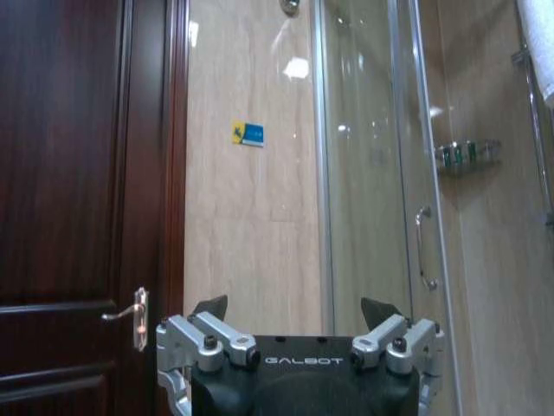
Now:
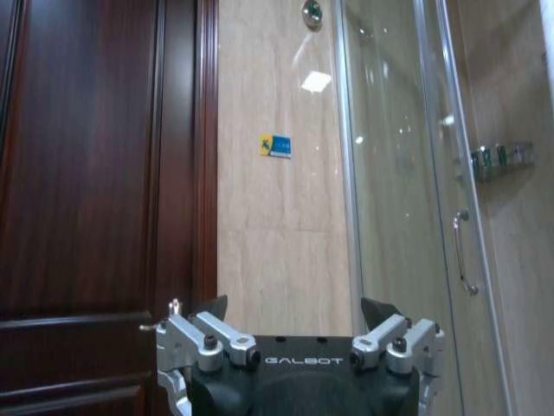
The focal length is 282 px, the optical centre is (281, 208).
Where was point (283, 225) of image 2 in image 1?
[254, 215]
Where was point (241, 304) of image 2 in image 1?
[208, 294]
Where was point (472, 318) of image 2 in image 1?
[430, 312]
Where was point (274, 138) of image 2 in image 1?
[247, 125]
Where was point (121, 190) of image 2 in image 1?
[84, 174]
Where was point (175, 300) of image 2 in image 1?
[141, 289]
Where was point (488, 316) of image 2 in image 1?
[445, 311]
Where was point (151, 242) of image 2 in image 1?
[116, 229]
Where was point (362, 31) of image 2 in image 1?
[340, 20]
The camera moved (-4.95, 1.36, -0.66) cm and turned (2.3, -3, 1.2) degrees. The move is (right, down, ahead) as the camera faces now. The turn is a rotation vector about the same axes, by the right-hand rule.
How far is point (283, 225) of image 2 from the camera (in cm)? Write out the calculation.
In image 1: (254, 215)
Lens distortion: small
Without the rotation = (254, 215) rotated by (-2.3, 3, -1.2) degrees = (269, 227)
Shift in x = 269 - 283 = -14 px
Pixels from centre = 269 - 281 = -12 px
Depth = (focal length * move right - pixels from centre * move ahead) / shift = (282 * (-4.95) - (-12) * (-0.66)) / (-14) = (-1395.9 - 7.92) / (-14) = -1403.82 / (-14) = 100.3 cm
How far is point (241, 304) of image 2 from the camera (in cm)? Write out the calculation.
In image 1: (208, 294)
Lens distortion: small, but non-square pixels can throw off triangulation
Depth by eye ≈ 90.1 cm
